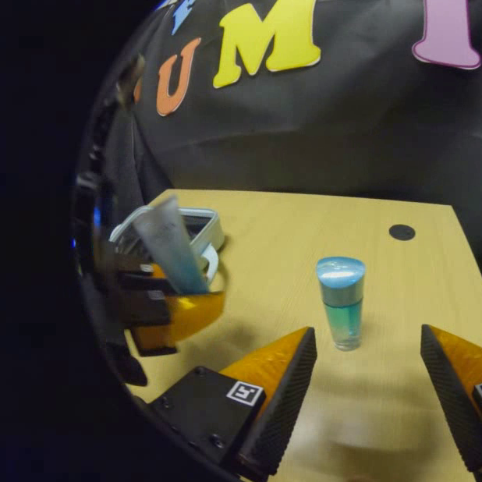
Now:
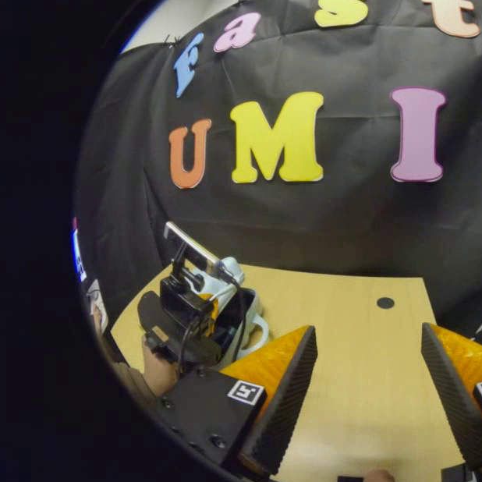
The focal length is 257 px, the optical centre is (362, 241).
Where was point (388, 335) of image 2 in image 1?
[405, 274]
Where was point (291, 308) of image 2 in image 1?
[269, 237]
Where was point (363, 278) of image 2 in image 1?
[371, 200]
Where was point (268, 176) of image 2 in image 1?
[253, 70]
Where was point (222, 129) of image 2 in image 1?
[210, 40]
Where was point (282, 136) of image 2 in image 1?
[273, 25]
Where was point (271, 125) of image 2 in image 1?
[263, 17]
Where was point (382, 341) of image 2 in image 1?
[395, 281]
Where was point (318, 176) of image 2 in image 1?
[314, 60]
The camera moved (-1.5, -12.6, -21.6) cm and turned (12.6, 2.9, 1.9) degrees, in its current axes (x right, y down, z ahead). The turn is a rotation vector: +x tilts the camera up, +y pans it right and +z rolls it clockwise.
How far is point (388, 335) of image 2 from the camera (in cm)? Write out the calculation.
In image 1: (405, 274)
Lens distortion: too large to triangulate
Estimated depth: about 63.3 cm
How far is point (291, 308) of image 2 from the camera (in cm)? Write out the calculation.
In image 1: (269, 237)
Lens distortion: too large to triangulate
Estimated depth: about 73.1 cm
